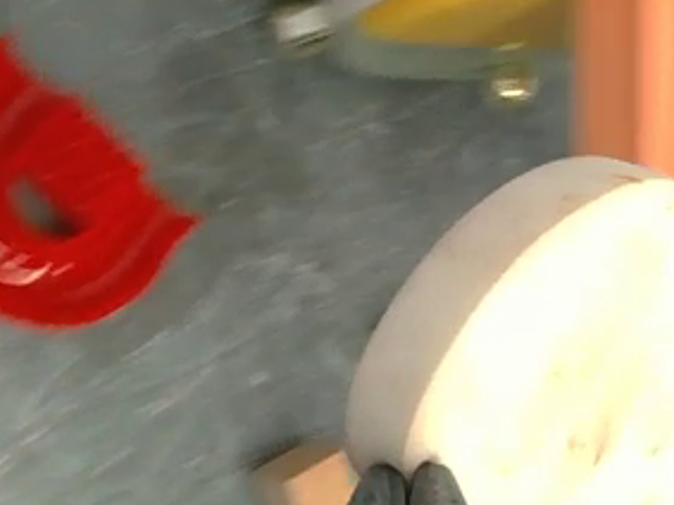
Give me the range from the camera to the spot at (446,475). 13.0 centimeters
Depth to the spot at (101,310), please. 38.6 centimeters
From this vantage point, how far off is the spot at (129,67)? 41.5 centimeters
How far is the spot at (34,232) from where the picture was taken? 38.1 centimeters
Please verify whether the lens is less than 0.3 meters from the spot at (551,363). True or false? true
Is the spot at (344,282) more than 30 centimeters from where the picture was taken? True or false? true
